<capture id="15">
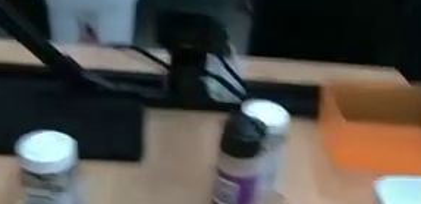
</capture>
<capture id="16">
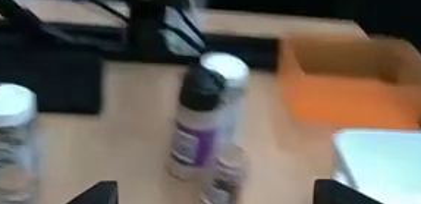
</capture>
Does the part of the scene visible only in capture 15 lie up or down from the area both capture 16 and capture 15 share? Up.
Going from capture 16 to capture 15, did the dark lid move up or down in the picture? Down.
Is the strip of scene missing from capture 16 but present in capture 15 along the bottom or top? Top.
